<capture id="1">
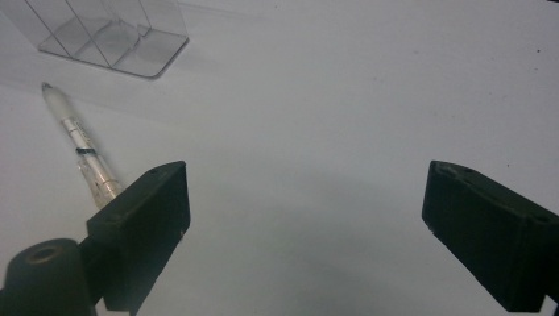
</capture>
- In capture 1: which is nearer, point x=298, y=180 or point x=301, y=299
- Point x=301, y=299.
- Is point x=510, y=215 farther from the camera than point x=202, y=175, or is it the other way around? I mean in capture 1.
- Point x=202, y=175.
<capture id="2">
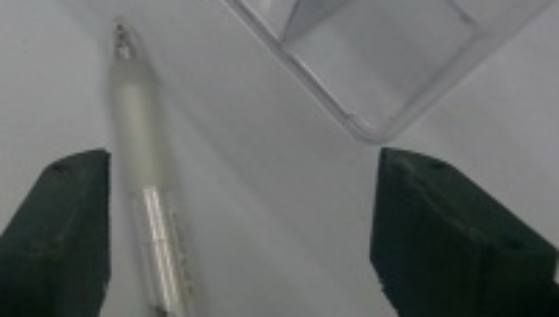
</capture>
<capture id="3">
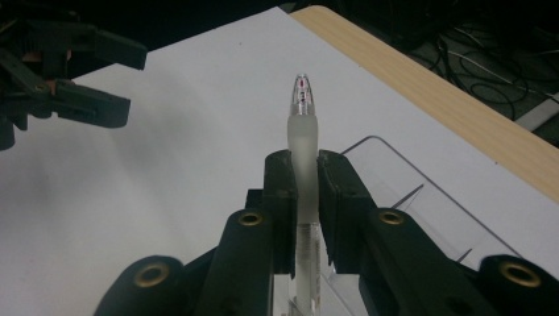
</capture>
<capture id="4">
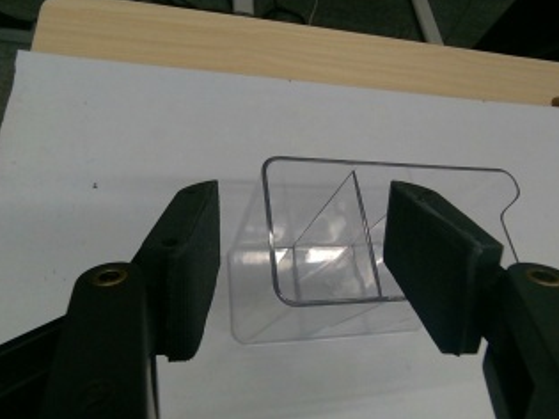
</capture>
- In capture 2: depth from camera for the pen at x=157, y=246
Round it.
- About 0.15m.
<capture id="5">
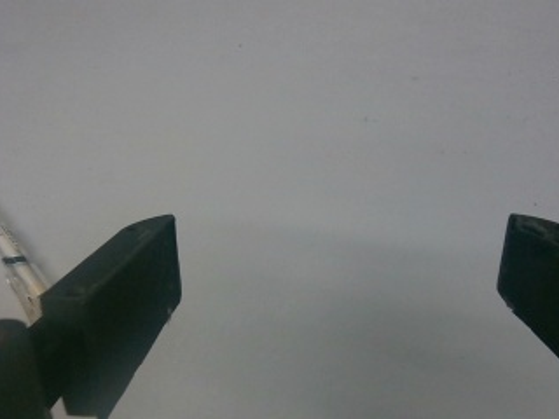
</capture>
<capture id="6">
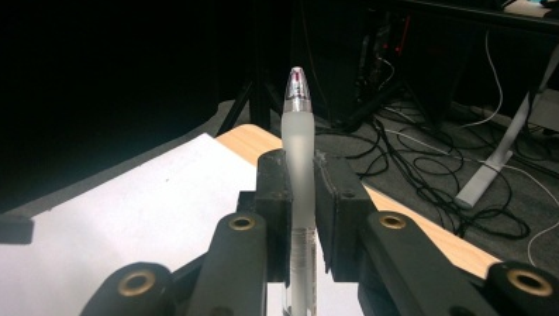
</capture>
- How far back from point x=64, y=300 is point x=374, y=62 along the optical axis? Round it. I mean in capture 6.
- About 1.35m.
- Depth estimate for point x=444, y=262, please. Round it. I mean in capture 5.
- About 0.18m.
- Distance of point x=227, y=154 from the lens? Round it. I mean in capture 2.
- About 0.17m.
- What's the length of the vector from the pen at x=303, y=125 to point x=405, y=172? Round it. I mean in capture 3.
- About 0.22m.
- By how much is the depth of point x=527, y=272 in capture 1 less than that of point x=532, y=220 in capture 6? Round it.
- 1.13m.
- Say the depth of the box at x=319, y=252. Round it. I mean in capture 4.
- About 0.26m.
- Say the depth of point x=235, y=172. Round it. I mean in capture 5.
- About 0.23m.
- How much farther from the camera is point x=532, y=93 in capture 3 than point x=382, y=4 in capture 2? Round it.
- 1.08m.
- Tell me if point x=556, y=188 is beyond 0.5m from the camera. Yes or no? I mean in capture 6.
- Yes.
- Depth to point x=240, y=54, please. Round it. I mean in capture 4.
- About 0.35m.
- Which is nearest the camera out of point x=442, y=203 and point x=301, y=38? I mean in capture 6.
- Point x=442, y=203.
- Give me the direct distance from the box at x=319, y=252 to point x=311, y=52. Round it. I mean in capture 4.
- About 0.22m.
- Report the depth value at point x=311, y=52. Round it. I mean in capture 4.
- About 0.38m.
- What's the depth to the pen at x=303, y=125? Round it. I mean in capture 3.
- About 0.10m.
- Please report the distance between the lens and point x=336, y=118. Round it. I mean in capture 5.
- About 0.24m.
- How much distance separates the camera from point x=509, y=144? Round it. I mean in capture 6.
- About 1.25m.
